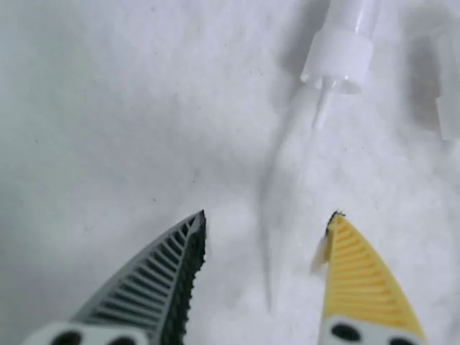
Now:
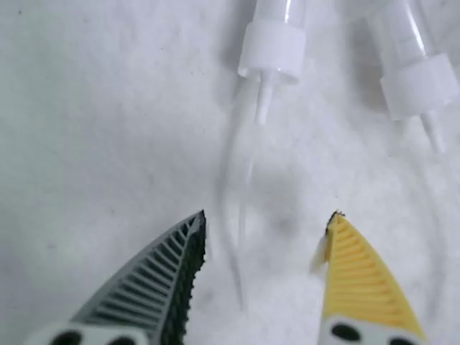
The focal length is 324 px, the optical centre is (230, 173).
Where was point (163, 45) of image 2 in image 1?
[226, 42]
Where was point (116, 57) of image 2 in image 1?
[177, 49]
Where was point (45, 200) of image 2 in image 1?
[90, 181]
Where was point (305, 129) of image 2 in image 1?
[354, 139]
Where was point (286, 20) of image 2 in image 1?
[356, 31]
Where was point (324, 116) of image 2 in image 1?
[375, 128]
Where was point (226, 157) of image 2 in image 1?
[273, 157]
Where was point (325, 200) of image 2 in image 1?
[365, 210]
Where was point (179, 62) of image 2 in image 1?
[239, 60]
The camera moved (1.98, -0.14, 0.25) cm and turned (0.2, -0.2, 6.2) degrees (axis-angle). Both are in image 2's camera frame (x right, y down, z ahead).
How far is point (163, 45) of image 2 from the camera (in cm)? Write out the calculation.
In image 1: (226, 42)
Lens distortion: small
With the camera's turn undone = (226, 42) rotated by (-0.2, 0.2, -6.2) degrees = (213, 44)
Disparity in x = 213 - 163 = 50 px
Pixels from centre = 213 - 230 = -17 px
Depth = (focal length · move right - pixels from centre · move ahead) / disparity = (324 · 1.98 - (-17) · 0.25) / 50 = (641.52 - (-4.25)) / 50 = 645.77 / 50 = 12.9 cm
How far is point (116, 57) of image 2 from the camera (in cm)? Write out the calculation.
In image 1: (177, 49)
Lens distortion: small
With the camera's turn undone = (177, 49) rotated by (-0.2, 0.2, -6.2) degrees = (165, 57)
Disparity in x = 165 - 116 = 49 px
Pixels from centre = 165 - 230 = -65 px
Depth = (focal length · move right - pixels from centre · move ahead) / disparity = (324 · 1.98 - (-65) · 0.25) / 49 = (641.52 - (-16.25)) / 49 = 657.77 / 49 = 13.4 cm
